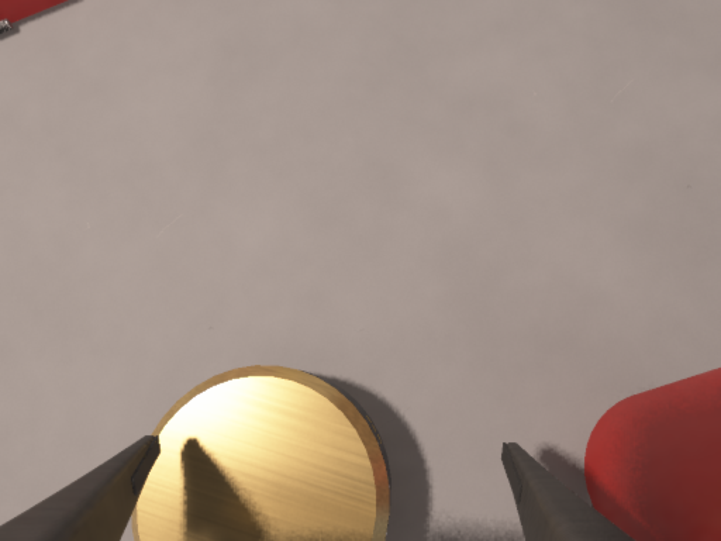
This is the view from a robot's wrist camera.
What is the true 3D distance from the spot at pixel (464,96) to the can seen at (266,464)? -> 0.171 m
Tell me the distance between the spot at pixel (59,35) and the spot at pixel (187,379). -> 0.182 m
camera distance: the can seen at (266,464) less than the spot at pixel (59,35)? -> yes
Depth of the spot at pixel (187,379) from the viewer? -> 0.212 m
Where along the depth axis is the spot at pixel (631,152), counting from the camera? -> 0.220 m
